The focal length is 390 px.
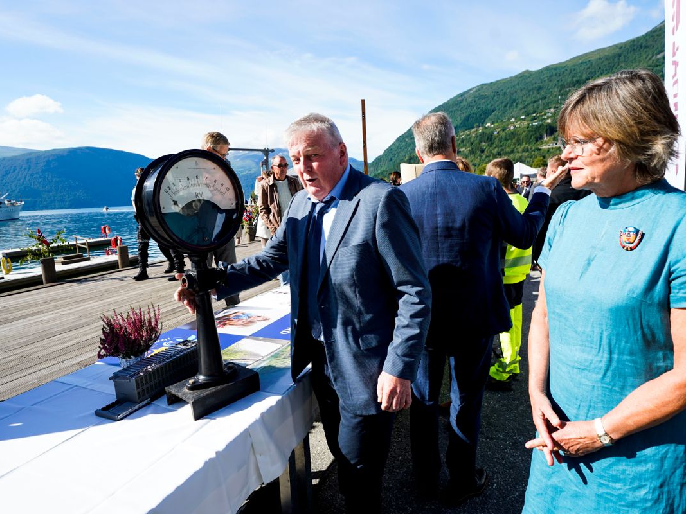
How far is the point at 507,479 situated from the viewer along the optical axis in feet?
7.10

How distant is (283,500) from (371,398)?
2.50ft

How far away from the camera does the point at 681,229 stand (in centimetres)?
82

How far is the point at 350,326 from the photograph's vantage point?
4.62 feet

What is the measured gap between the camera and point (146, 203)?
122 cm

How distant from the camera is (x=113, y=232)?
201 feet

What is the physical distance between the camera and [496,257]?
2072mm

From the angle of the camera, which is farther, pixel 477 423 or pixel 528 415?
pixel 528 415

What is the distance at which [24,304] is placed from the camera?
6.39 meters

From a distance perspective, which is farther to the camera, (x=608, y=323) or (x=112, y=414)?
(x=112, y=414)

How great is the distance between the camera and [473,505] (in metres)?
1.99

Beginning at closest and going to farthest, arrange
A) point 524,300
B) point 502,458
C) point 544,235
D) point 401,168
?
point 502,458
point 544,235
point 524,300
point 401,168

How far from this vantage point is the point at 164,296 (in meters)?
6.48

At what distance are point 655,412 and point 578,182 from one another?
1.90ft

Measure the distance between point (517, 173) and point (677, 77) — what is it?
2112 centimetres

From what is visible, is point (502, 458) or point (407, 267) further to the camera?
point (502, 458)

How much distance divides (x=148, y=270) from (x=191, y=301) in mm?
8361

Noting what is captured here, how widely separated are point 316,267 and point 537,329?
800 mm

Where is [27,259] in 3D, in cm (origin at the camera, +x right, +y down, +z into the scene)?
(-675, 6, 861)

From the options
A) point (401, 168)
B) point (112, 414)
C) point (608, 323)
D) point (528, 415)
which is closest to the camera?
point (608, 323)

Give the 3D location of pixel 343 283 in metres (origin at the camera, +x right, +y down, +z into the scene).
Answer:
(0.00, 0.09, 1.39)

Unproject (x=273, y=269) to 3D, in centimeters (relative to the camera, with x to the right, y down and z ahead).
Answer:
(-32, 6, 184)

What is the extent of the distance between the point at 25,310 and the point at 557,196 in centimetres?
739
